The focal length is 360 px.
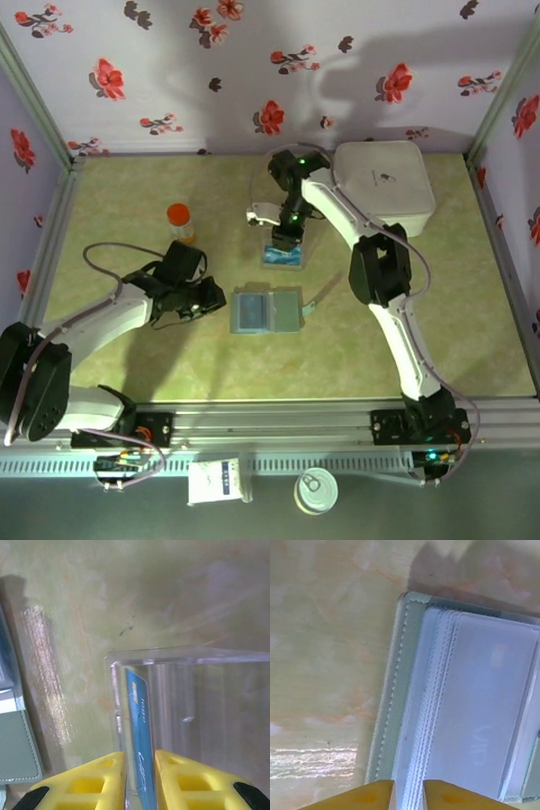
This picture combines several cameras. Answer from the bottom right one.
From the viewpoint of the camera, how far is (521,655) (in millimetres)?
171

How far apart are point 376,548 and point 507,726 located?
4.10 inches

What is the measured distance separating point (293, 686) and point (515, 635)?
9.9 cm

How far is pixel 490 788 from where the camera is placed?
185 millimetres

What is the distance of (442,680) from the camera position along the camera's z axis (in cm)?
15.1

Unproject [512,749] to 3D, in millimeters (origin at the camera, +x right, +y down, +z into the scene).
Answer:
(56, 39, 190)

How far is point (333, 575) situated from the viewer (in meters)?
0.131

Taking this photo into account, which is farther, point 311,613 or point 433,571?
point 433,571

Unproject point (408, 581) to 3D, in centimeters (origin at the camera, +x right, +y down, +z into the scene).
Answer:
(0.2, -3.8, 14.6)

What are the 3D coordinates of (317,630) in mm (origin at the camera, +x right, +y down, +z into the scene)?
(-32, -16, 133)

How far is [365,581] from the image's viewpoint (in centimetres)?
13.7

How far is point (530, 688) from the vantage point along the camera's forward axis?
186mm

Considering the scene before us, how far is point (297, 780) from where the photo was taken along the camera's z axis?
0.144 meters

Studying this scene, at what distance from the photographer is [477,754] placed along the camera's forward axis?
6.76 inches

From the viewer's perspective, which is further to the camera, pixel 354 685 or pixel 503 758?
pixel 503 758

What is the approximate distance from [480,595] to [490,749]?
7.4 cm

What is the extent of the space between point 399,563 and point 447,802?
0.317ft

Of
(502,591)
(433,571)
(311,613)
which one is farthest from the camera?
(502,591)

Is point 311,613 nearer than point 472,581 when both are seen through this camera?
Yes

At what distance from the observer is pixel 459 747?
16.5cm

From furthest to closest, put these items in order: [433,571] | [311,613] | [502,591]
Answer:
[502,591] > [433,571] > [311,613]

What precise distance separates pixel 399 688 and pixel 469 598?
54 mm

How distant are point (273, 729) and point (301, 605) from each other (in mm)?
47
